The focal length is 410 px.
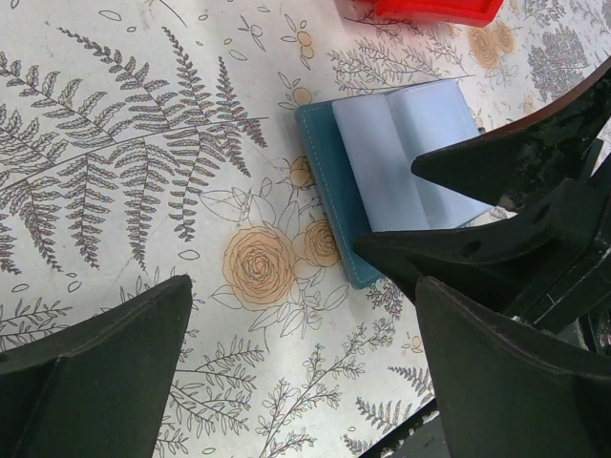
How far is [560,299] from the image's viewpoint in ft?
0.50

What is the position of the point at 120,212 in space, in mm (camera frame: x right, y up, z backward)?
(-75, 7, -168)

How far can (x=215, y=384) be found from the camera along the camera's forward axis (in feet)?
0.59

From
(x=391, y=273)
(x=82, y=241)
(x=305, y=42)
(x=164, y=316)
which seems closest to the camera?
(x=164, y=316)

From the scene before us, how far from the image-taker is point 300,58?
0.23 meters

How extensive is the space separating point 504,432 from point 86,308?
14.5 cm

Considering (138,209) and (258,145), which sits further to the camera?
(258,145)

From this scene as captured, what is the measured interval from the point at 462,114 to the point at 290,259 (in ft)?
0.56

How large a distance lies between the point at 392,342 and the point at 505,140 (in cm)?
12.7

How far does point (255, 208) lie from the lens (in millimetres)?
203

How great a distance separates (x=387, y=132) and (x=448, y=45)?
0.13m

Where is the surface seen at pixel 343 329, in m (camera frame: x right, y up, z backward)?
(0.021, -0.055, -0.222)

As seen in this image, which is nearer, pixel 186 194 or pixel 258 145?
pixel 186 194

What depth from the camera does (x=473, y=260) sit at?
15.2cm

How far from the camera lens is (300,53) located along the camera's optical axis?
23.4cm

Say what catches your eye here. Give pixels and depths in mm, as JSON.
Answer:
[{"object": "floral-printed table covering", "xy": [94, 142], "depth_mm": 167}]

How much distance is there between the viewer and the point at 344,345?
0.725 feet

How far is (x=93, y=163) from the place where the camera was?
6.50 inches
